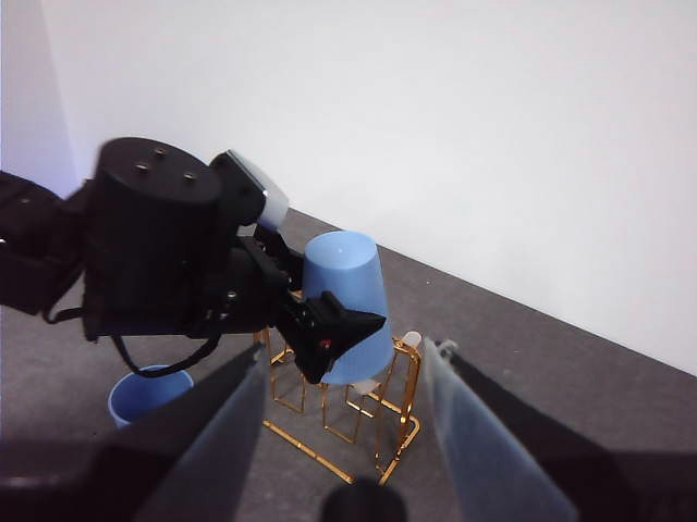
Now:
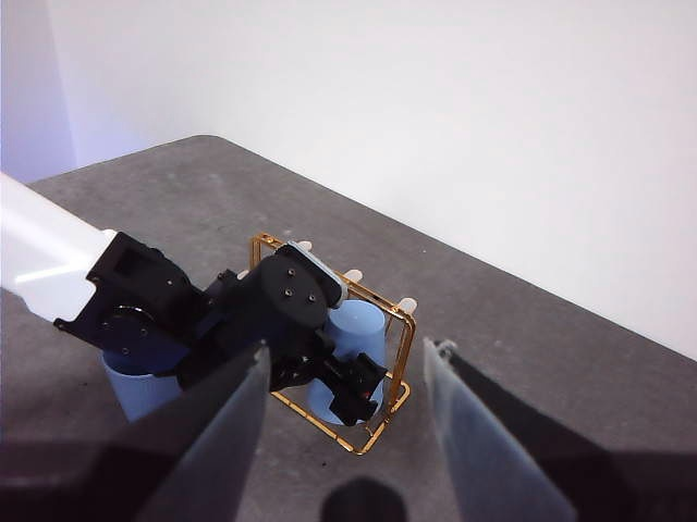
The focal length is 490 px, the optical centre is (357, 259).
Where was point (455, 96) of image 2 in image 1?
[448, 130]
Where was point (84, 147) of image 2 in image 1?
hidden
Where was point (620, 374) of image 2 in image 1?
[631, 398]
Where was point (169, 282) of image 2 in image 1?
moved
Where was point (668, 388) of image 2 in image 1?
[681, 411]
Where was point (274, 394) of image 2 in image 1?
[281, 433]
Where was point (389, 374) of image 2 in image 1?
[398, 409]
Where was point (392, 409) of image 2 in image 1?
[402, 446]
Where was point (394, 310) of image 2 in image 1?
[399, 345]
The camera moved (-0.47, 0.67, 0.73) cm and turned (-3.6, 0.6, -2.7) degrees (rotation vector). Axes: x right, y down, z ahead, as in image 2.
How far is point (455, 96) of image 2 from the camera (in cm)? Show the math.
Match in image 1: (448, 130)
Lens distortion: small
With the camera's turn undone = (448, 130) rotated by (3.6, -0.6, 2.7) degrees = (451, 101)
Parallax in y = 101 - 96 = 5 px, too small to triangulate
Estimated depth ≈ 80.3 cm
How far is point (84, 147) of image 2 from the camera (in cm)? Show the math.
Match in image 1: hidden, so can't triangulate
Estimated depth ≈ 147.9 cm
